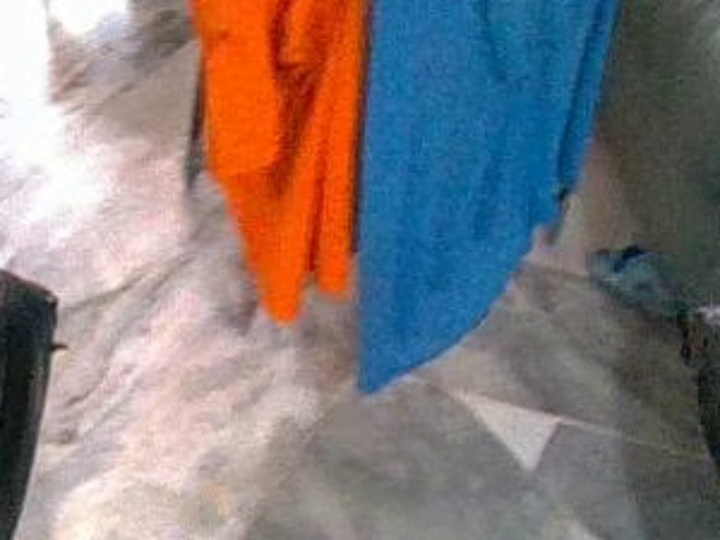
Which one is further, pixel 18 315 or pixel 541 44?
pixel 541 44

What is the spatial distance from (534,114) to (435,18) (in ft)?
0.579

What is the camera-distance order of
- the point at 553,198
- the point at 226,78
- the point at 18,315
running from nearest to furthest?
the point at 18,315
the point at 226,78
the point at 553,198

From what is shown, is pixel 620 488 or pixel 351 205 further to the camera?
pixel 620 488

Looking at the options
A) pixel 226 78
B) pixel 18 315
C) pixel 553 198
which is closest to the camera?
pixel 18 315

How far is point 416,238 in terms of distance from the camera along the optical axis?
0.888 m

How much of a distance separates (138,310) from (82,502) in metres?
0.275

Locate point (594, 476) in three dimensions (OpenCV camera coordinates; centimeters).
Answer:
(25.7, 22.8, 108.3)

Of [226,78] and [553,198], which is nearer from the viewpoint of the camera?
[226,78]

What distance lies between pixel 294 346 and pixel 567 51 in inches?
18.51

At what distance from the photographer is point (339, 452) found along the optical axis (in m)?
1.037

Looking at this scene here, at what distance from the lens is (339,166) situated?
826 millimetres

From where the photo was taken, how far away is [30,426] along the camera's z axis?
0.311 feet

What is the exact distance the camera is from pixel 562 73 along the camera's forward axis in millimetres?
889

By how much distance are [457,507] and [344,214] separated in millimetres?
354

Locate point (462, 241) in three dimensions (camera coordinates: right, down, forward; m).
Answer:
(0.097, -0.027, 0.942)

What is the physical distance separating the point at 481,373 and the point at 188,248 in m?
0.400

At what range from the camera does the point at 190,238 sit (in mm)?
1252

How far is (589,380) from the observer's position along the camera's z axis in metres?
1.201

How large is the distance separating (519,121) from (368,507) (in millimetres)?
414

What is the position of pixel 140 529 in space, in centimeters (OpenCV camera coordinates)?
(-21.1, 24.9, 91.5)

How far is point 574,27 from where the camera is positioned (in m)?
0.862

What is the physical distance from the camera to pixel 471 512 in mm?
1013
